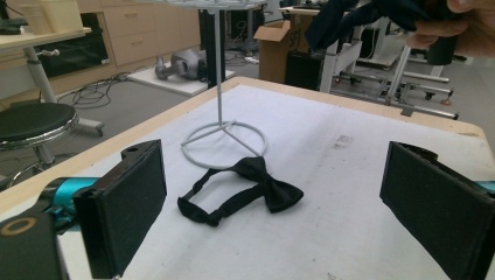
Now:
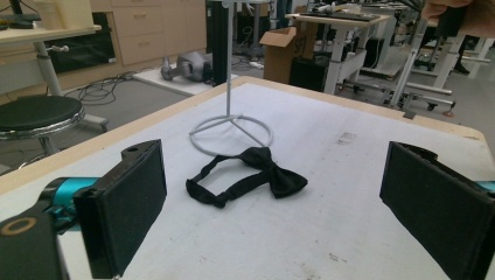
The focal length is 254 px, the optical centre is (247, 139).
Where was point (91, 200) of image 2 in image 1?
on the gripper
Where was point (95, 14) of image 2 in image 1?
[84, 16]
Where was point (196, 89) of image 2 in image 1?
[192, 87]
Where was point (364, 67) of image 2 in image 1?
[361, 57]
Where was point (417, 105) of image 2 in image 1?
[414, 95]
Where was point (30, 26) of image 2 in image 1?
[18, 31]
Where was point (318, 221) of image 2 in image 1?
[315, 236]
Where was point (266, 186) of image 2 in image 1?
[261, 200]
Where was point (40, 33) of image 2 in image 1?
[28, 38]
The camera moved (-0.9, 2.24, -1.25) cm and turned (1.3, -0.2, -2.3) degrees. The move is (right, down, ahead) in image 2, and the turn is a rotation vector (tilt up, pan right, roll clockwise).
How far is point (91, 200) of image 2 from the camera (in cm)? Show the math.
Same point in image 1: it moves with the camera, so can't triangulate
Depth ≈ 5.4 cm
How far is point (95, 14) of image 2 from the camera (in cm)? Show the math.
Same point in image 1: (84, 16)
Lens distortion: small
Without the rotation = (84, 16) rotated by (-1.3, 0.2, 2.3) degrees = (92, 17)
Parallax in x = 92 - 95 = -3 px, too small to triangulate
Depth ≈ 224.5 cm
